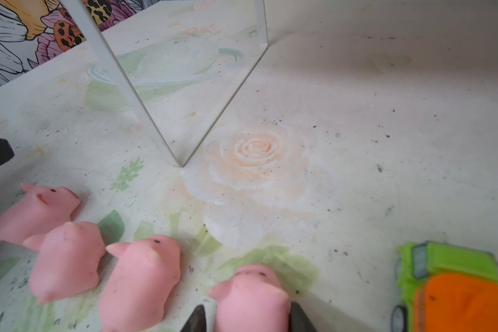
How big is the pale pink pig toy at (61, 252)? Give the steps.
Real size ≈ 3.9 cm
Endpoints: (53, 228), (77, 294)
Apparent size = √((77 − 53)² + (294 − 228)²) = 70 px
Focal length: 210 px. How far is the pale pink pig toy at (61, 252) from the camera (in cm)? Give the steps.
Depth = focal length × real size / apparent size = 210 × 3.9 / 70 = 11.7 cm
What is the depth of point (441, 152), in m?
0.134
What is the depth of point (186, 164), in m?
0.174
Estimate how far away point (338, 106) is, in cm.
17.7
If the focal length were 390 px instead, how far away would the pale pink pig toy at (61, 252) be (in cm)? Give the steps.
Depth = focal length × real size / apparent size = 390 × 3.9 / 70 = 21.7 cm
